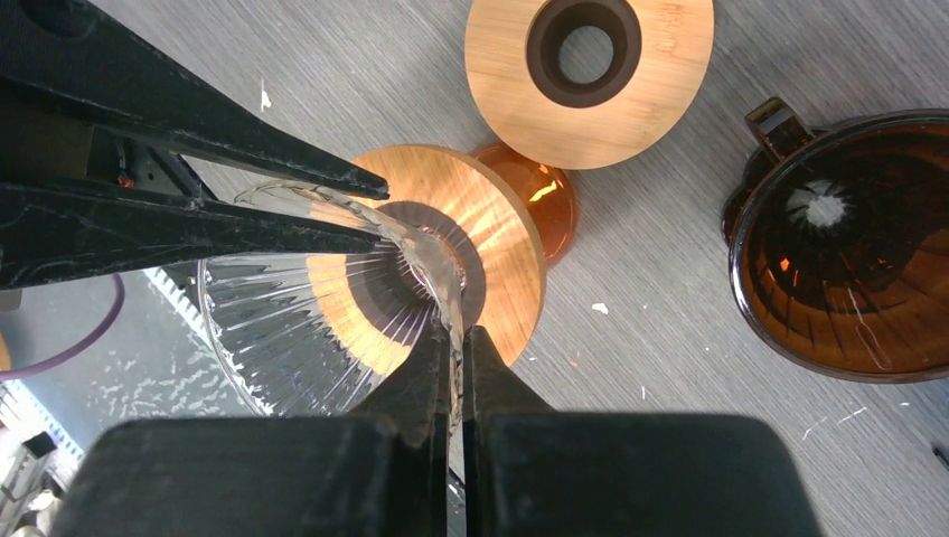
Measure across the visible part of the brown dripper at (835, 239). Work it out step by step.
Physical size ≈ 9.9 cm
Endpoints: (835, 129), (835, 377)
Apparent size = 377 − 129 = 248 px
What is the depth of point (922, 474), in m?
0.276
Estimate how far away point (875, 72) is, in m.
0.226
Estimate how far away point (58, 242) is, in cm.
7.9
